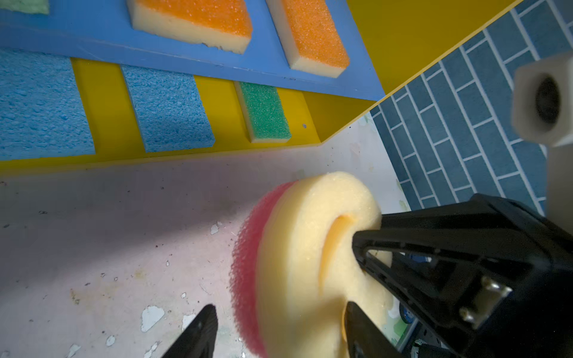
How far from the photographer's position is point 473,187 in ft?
1.69

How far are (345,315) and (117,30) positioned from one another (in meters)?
0.18

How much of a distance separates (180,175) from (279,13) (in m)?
0.19

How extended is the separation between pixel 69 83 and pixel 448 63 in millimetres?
720

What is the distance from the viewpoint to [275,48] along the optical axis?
18.3 centimetres

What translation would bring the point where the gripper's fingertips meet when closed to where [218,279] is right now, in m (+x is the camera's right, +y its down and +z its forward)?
(-0.071, 0.042, 0.146)

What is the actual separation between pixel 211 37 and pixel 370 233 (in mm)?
152

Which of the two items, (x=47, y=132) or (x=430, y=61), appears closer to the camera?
(x=47, y=132)

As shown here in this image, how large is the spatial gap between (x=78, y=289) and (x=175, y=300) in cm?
8.1

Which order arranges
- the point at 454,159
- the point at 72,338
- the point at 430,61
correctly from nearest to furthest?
1. the point at 72,338
2. the point at 430,61
3. the point at 454,159

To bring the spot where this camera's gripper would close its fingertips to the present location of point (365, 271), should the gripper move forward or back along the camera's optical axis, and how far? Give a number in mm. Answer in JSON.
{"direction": "forward", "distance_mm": 22}

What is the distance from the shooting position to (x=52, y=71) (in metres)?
0.18

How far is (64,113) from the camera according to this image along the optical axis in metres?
0.18

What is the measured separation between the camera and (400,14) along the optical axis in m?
0.27

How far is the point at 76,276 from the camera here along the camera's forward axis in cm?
17.6

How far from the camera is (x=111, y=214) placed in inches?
7.92

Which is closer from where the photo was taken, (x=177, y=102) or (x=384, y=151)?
(x=177, y=102)

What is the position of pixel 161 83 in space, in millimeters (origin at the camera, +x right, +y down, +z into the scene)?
(-138, -124, 237)

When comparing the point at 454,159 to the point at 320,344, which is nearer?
the point at 320,344

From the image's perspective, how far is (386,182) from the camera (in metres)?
0.54

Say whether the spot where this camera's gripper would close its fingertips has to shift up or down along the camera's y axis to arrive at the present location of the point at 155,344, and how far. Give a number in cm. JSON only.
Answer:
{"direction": "down", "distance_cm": 8.2}

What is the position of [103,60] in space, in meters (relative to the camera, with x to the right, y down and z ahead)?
(-0.096, -0.070, 0.110)

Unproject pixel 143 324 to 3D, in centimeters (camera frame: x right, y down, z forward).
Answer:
(-13.0, 11.5, 19.2)

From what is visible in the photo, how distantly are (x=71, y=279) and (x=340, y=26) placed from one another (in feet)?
1.33

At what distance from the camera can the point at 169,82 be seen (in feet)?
0.80

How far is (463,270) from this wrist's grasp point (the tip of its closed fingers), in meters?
0.10

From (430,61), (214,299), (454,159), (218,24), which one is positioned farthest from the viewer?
(454,159)
